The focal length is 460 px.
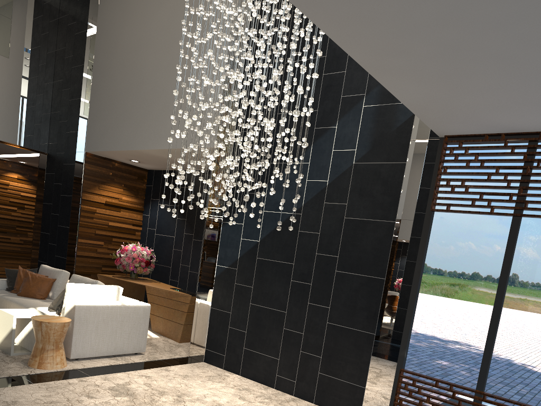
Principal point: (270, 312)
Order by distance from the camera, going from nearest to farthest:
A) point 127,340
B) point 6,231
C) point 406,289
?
point 406,289, point 127,340, point 6,231

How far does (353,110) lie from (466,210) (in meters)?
1.62

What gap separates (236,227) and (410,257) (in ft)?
7.48

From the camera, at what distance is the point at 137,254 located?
26.0 feet

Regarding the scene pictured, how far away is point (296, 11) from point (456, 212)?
2362 millimetres

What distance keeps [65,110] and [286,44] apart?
498 centimetres

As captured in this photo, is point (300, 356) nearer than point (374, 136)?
No

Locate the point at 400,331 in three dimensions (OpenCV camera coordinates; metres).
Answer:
(1.25, 0.18, 4.38)

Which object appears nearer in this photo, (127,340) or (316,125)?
(316,125)

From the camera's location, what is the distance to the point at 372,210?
4554mm

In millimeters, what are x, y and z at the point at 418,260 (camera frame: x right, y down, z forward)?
(1365, -482, 4211)

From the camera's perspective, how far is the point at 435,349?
164 inches

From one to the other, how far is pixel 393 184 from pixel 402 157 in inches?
10.3

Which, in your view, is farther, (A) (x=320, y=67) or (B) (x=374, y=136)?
(A) (x=320, y=67)

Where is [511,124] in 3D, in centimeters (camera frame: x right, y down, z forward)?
(185, -144, 350)

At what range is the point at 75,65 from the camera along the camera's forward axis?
8011 millimetres

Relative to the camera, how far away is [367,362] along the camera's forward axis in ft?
15.1

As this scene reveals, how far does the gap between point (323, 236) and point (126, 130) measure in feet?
13.4

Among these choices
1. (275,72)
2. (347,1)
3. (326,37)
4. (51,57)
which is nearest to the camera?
(347,1)

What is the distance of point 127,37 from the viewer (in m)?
7.06

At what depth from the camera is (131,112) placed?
7.00 meters

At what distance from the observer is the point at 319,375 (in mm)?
4948

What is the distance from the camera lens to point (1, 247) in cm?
1103
